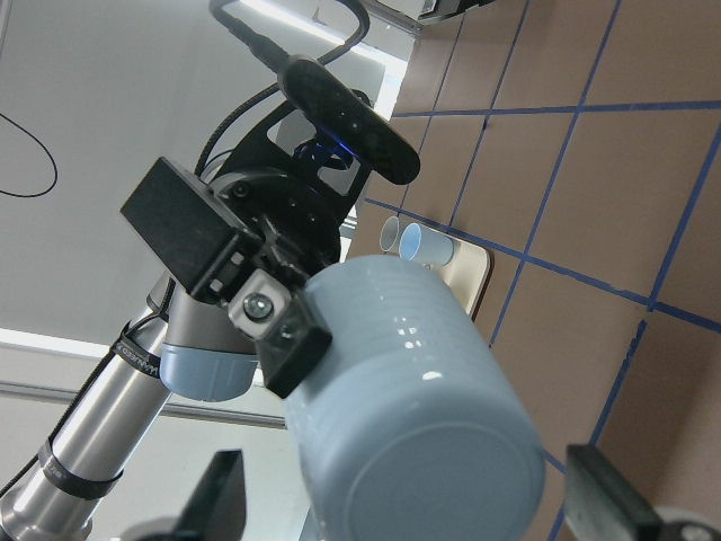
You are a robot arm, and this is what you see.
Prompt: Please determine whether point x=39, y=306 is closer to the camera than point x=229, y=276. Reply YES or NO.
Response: NO.

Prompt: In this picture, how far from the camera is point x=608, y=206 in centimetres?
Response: 70.4cm.

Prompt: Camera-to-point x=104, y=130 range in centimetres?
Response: 155.8cm.

